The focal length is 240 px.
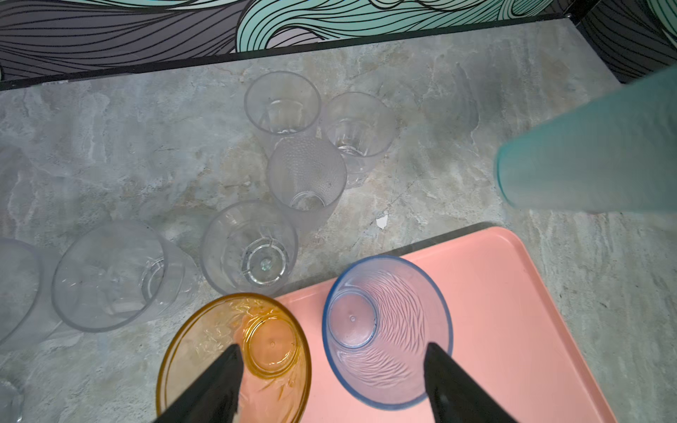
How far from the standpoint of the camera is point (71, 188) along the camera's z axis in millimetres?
300

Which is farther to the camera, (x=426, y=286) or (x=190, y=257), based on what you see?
(x=190, y=257)

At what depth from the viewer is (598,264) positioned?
332mm

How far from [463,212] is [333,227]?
0.620 ft

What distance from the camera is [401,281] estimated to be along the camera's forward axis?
162 millimetres

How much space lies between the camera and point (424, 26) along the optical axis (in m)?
0.481

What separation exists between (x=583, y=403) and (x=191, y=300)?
1.531 feet

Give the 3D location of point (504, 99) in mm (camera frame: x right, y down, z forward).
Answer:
(302, -192, 419)

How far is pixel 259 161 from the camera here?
33.9cm

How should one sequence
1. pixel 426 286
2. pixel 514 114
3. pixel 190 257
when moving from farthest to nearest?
1. pixel 514 114
2. pixel 190 257
3. pixel 426 286

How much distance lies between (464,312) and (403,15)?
495 mm

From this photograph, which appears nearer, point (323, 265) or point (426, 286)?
point (426, 286)

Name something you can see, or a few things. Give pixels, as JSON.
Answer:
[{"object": "tall amber glass", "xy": [272, 345]}, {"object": "tall blue-violet glass", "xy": [387, 329]}, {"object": "teal glass", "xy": [593, 146]}]

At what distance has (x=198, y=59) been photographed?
39.9 centimetres

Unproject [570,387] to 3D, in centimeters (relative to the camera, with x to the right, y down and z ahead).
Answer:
(27.8, 18.9, 27.7)

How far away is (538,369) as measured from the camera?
0.919 feet

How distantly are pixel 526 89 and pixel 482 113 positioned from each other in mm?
115

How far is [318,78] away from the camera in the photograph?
39.7 cm
